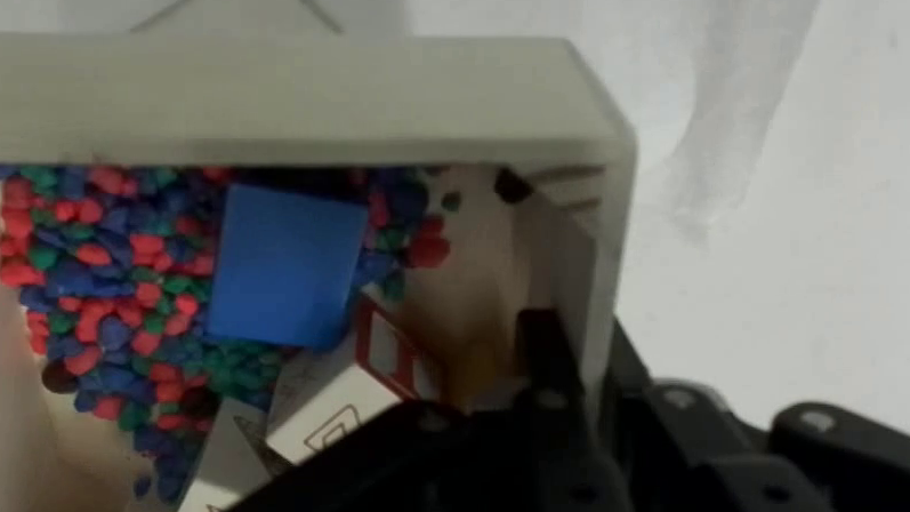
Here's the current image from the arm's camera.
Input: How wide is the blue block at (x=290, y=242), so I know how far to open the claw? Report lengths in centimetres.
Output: 3.3 centimetres
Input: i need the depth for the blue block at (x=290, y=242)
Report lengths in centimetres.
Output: 20.0 centimetres
